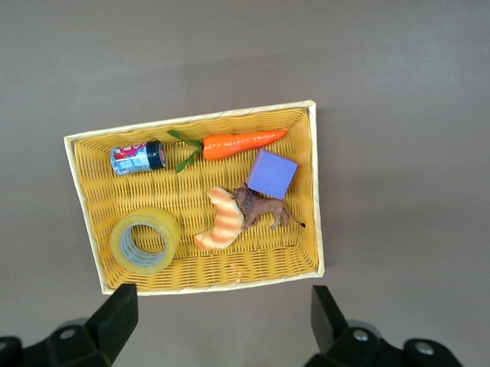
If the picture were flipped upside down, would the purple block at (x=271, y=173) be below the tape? yes
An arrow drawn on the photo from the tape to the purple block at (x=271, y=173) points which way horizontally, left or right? right
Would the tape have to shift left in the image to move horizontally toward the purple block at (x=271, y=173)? no
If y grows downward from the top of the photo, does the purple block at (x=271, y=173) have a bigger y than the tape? no
